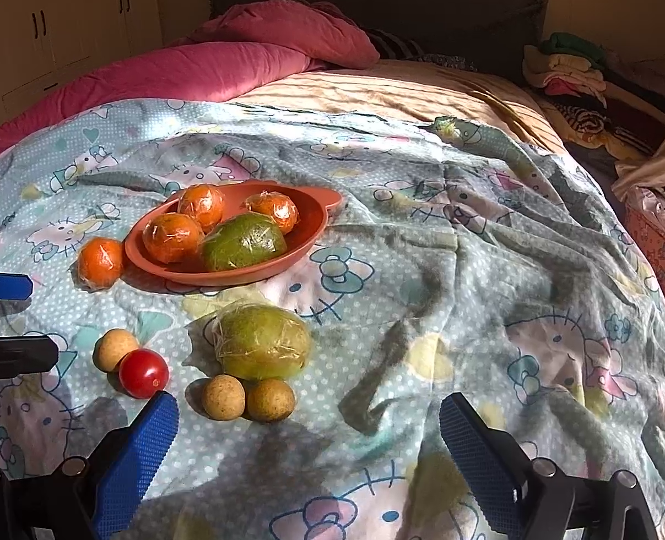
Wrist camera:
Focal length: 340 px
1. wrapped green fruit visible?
Yes.
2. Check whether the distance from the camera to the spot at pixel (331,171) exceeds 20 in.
No.
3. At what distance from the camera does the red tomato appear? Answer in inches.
Approximately 6.0 in.
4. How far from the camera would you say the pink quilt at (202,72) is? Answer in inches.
Approximately 23.0 in.
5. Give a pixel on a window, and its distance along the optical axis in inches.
The camera can't see the window from here.
